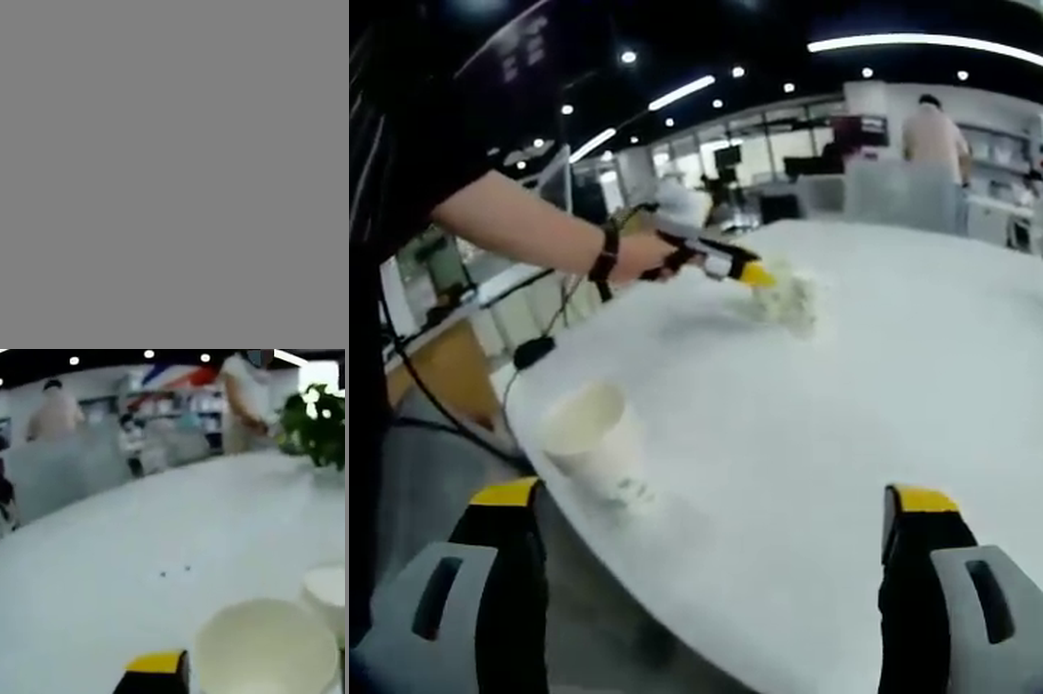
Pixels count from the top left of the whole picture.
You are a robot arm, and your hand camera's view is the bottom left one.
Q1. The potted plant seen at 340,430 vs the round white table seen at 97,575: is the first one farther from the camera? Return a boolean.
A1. True

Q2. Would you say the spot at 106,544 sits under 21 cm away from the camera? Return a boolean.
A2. False

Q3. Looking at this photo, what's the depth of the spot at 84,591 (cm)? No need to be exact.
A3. Somewhere near 32 cm.

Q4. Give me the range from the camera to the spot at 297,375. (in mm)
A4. Looks like 4361 mm.

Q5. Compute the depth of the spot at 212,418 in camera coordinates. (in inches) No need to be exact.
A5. Somewhere near 208 in.

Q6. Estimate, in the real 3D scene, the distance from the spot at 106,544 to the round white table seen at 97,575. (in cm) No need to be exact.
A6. Approximately 10 cm.

